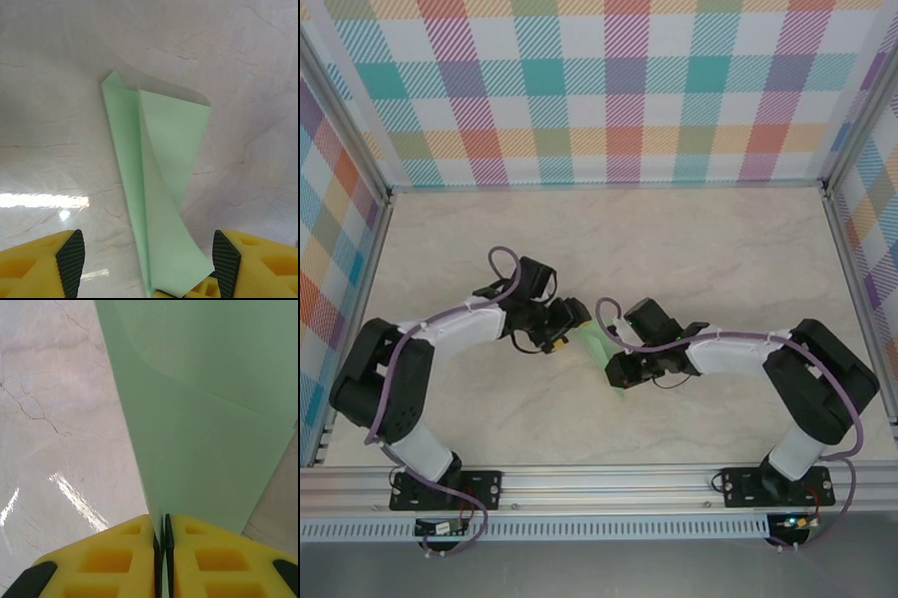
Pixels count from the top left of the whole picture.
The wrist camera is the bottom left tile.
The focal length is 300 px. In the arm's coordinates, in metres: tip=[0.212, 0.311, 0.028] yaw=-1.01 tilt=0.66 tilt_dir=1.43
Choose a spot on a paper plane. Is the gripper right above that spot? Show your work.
Paper plane: at (222, 347)
Going straight down, the gripper lands at: (188, 510)
Gap right in the picture ≈ 0.014 m
Gap up in the picture ≈ 0.058 m
Picture right, in the arm's axes = (cos(yaw), sin(yaw)) = (cos(-1.01), sin(-1.01)) = (0.532, -0.847)
Picture up, in the arm's axes = (-sin(yaw), cos(yaw)) = (0.847, 0.532)
Move = gap right · picture right + gap up · picture up = 0.014 · (0.532, -0.847) + 0.058 · (0.847, 0.532) = (0.057, 0.019) m
New position = tip + move = (0.212, 0.311) + (0.057, 0.019) = (0.269, 0.330) m
Length of the move = √(0.057² + 0.019²) = 0.060 m
Lined up (within 0.02 m)? 0.060 ≥ 0.02, so no
